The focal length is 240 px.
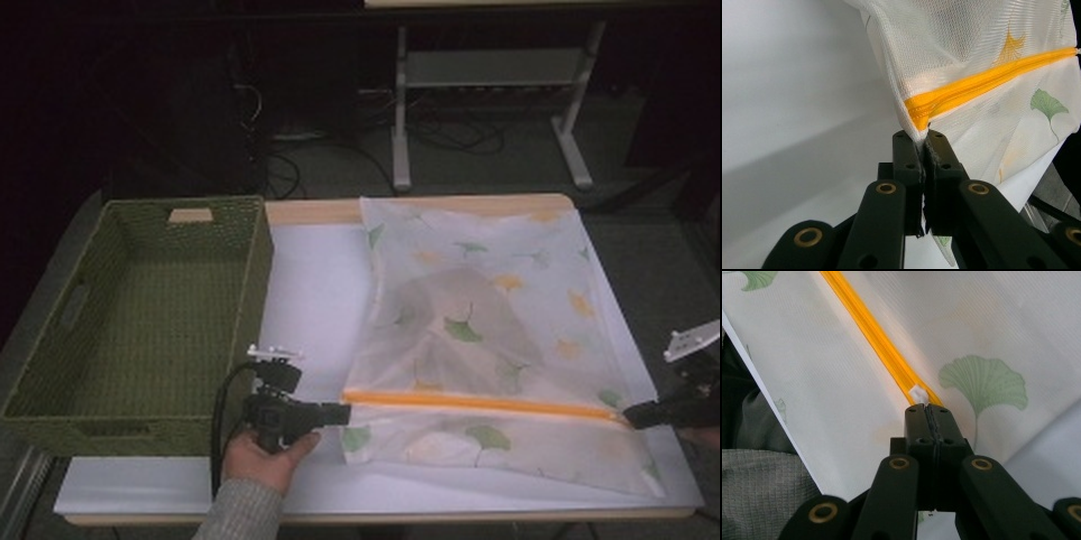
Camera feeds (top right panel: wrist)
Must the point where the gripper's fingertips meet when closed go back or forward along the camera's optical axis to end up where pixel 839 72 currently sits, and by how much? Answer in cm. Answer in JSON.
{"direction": "forward", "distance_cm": 4.0}

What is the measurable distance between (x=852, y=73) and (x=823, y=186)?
2.98 inches

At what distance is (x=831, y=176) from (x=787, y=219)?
0.029m

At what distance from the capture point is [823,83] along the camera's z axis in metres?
0.145

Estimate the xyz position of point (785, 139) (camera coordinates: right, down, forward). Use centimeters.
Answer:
(-6.0, 0.3, 12.3)

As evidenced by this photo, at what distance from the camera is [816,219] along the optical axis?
0.120 meters

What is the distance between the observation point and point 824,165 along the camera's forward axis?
131 millimetres

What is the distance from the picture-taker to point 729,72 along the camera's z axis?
0.118 metres

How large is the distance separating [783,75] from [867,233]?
112 millimetres

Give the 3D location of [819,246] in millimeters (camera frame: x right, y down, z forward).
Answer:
(-18, 25, 53)

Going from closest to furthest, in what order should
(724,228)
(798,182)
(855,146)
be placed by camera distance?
(724,228), (798,182), (855,146)

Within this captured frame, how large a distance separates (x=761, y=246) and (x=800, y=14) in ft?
0.438

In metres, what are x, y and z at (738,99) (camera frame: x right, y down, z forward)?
(-0.080, -0.017, 0.117)

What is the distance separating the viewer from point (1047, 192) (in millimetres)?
1649

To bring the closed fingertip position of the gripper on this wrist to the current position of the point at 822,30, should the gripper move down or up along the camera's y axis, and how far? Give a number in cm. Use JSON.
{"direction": "up", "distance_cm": 7.5}

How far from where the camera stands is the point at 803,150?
0.417 feet

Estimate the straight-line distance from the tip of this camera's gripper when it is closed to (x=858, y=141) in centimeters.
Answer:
4.6

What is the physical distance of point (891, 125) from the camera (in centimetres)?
16.4

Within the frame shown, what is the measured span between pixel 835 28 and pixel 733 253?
0.140 m

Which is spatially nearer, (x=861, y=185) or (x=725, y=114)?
(x=725, y=114)

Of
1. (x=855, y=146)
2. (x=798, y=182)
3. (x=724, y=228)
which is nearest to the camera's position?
(x=724, y=228)

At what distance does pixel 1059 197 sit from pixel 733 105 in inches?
79.71

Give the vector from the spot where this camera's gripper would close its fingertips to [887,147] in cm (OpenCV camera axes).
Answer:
(-1.6, 0.1, 4.3)

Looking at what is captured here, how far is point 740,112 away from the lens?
0.116 meters

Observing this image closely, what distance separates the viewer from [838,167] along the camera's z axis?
0.135 metres

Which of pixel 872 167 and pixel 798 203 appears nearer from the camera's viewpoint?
pixel 798 203

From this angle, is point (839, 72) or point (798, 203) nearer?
point (798, 203)
